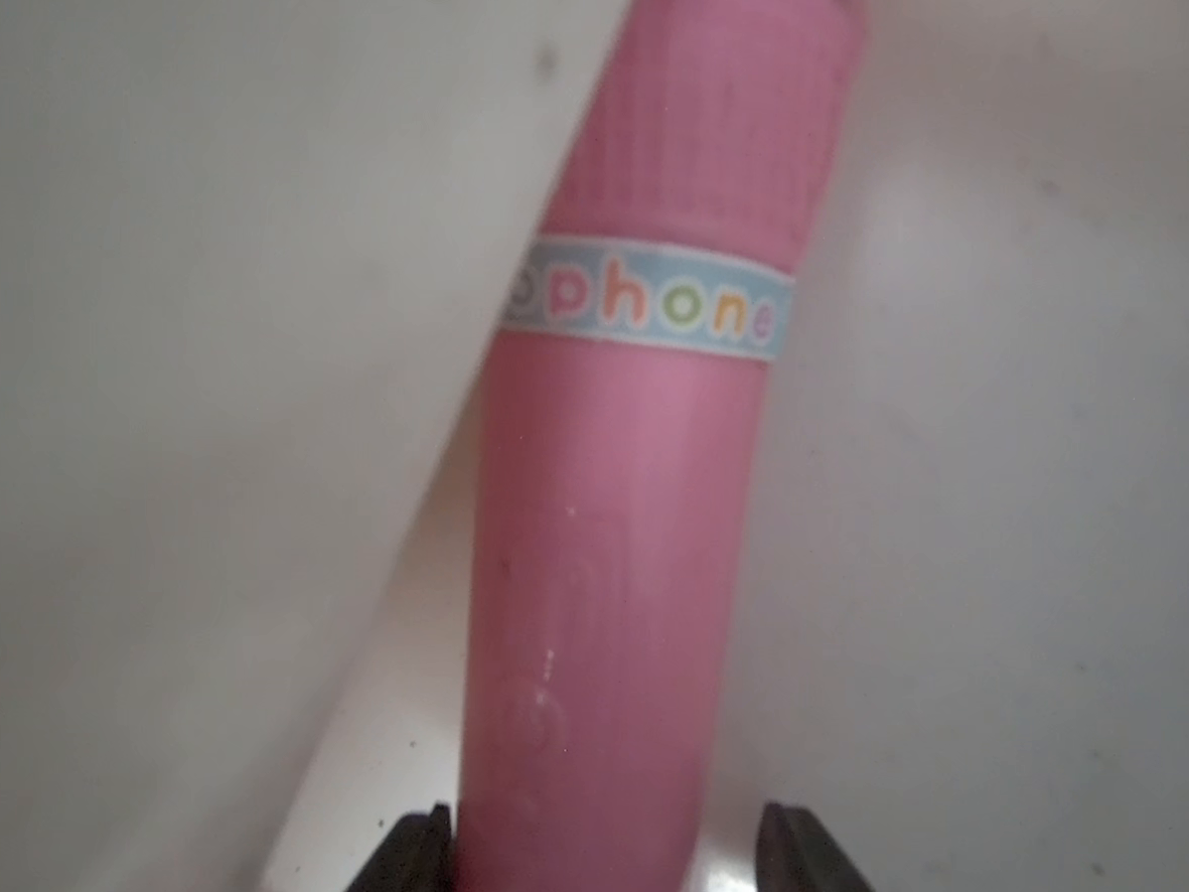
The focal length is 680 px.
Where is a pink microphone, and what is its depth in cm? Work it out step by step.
Pixel: (617, 500)
Edges: (479, 430), (749, 486)
Apparent size = √((749 − 479)² + (486 − 430)²) = 276 px
Actual size ≈ 3.2 cm
Depth = focal length × actual size ÷ apparent size = 680 × 3.2 ÷ 276 = 7.9 cm
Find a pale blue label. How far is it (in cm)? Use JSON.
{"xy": [642, 307], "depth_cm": 6.9}
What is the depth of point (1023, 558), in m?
0.100
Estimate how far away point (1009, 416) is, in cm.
9.9
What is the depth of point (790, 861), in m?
0.088
